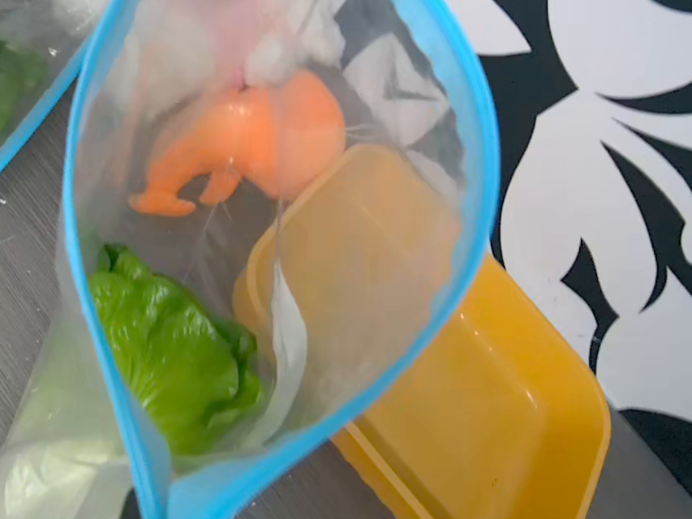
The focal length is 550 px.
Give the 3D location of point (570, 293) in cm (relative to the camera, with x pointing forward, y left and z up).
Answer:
(72.8, -23.6, -3.2)

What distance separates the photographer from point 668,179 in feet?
2.031

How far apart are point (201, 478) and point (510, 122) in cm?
62.4

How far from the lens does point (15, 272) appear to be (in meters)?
0.398

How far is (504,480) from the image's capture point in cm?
60.7

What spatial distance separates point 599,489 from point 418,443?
0.238 m

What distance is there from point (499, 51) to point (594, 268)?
0.799 ft

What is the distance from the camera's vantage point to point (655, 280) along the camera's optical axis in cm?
67.6

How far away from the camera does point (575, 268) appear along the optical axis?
0.709 metres

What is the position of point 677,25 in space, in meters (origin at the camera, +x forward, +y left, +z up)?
(0.548, -0.263, 0.187)

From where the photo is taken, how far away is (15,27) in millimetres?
373

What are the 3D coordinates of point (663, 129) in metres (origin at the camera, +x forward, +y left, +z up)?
(0.597, -0.271, 0.114)

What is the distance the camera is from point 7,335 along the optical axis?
15.03 inches

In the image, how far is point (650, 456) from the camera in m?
0.767

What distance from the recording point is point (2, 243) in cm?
39.8
